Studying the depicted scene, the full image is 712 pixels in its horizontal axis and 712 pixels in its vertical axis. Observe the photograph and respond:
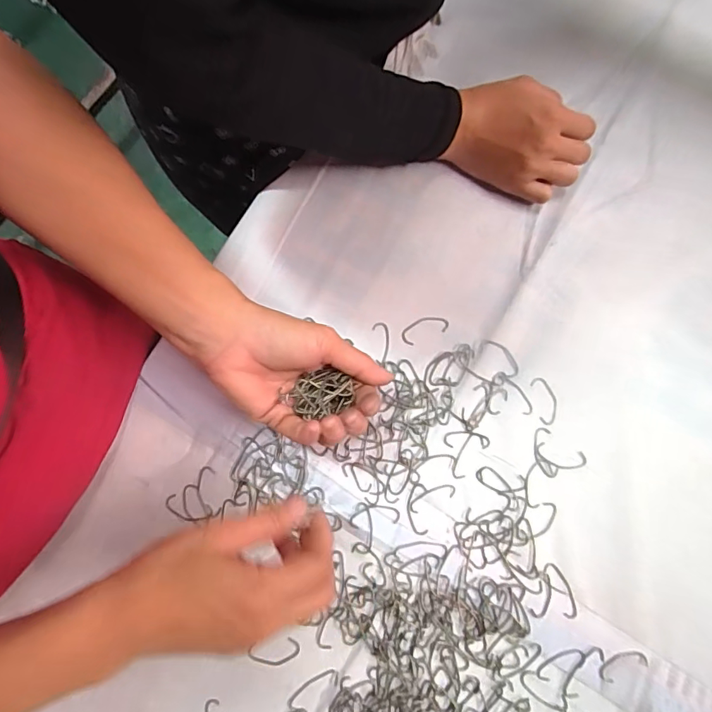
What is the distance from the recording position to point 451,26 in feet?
1.447

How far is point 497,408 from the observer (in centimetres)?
36.9

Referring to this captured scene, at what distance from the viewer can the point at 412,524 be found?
35.2cm

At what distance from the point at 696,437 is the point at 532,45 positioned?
0.381m

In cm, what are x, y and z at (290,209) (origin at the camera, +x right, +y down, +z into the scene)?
(-5.7, -12.7, 40.0)

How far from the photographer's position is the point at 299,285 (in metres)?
0.389

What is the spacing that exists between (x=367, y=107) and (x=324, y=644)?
0.390 metres

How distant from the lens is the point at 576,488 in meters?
0.360

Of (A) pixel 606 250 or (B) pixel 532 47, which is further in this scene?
(B) pixel 532 47

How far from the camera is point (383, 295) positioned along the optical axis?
0.385 m

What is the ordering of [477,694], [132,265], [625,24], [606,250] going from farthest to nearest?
[625,24], [606,250], [477,694], [132,265]

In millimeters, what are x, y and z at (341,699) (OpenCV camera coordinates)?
(-10, 247, 331)

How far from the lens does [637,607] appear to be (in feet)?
1.134

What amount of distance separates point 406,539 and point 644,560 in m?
0.185

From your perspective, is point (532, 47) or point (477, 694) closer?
point (477, 694)

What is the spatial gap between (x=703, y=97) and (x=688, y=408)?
0.292 meters

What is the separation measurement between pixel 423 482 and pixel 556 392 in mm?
130

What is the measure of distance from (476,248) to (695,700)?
0.375m

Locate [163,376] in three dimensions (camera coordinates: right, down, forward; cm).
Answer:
(-15.8, 1.7, 37.8)

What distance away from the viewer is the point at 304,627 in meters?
0.343

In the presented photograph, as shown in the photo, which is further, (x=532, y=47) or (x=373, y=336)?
(x=532, y=47)

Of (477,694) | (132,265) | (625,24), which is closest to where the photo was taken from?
(132,265)

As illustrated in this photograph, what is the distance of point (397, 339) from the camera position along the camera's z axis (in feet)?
1.243
